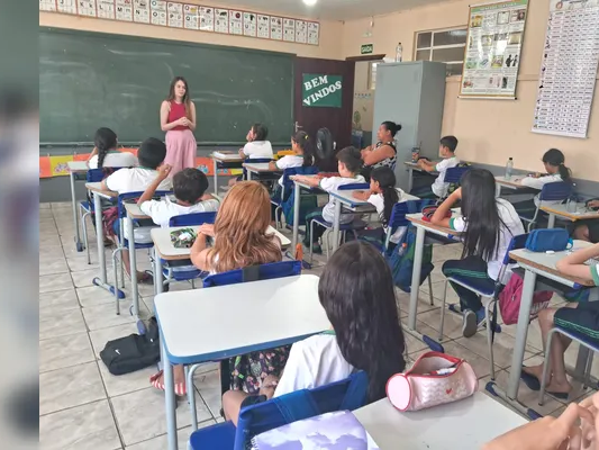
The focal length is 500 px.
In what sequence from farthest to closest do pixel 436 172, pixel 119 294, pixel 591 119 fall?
pixel 436 172 > pixel 591 119 > pixel 119 294

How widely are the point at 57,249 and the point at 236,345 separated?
3394mm

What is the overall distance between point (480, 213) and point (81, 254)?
127 inches

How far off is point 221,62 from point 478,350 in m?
5.25

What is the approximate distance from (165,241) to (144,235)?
25.6 inches

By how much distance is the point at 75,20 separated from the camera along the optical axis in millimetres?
5909

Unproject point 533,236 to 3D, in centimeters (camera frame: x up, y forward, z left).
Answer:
(-5, 217, -106)

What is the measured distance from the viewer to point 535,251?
2174 millimetres

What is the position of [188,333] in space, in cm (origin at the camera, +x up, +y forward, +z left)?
(-32, 150, 33)

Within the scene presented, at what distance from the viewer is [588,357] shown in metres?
2.35

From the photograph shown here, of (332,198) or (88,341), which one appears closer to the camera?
(88,341)

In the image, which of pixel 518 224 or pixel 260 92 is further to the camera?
pixel 260 92

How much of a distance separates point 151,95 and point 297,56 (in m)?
2.15

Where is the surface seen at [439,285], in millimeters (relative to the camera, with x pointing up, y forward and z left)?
(-468, 3783, -1090)

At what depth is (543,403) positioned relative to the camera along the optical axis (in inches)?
89.5

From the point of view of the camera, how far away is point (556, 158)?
4.49 metres

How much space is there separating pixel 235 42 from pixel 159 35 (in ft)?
3.29

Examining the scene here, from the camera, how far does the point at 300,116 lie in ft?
24.3

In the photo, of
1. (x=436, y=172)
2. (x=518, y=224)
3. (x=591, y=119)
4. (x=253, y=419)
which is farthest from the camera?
(x=436, y=172)

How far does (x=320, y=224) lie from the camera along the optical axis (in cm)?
393

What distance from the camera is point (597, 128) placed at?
14.2 ft

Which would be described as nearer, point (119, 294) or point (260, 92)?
point (119, 294)

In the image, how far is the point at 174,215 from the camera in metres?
2.70
